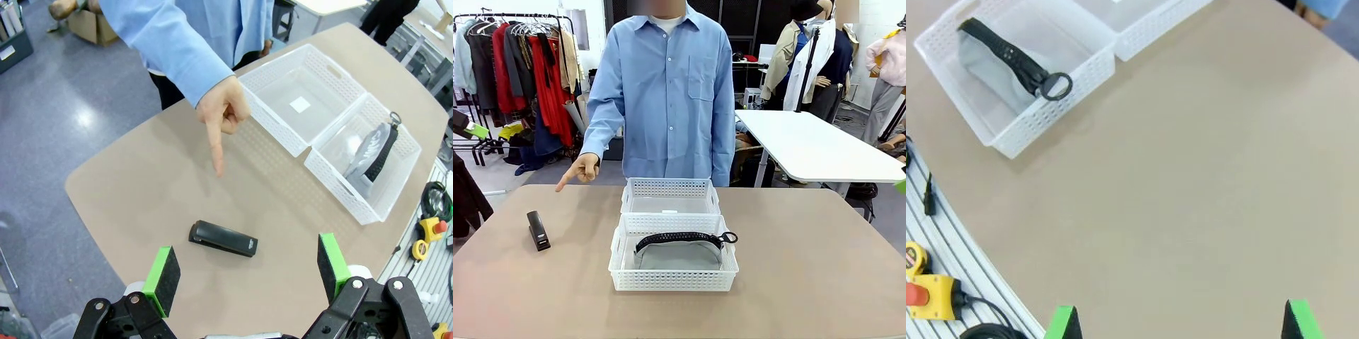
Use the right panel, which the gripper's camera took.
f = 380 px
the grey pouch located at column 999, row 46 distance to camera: 465 millimetres
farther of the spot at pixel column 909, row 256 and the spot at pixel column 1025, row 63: the spot at pixel column 909, row 256
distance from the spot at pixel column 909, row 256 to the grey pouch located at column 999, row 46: 395 millimetres
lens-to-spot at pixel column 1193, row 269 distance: 430 millimetres
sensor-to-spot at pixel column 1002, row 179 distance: 504 millimetres
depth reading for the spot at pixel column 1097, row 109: 526 millimetres
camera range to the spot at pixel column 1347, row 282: 398 millimetres
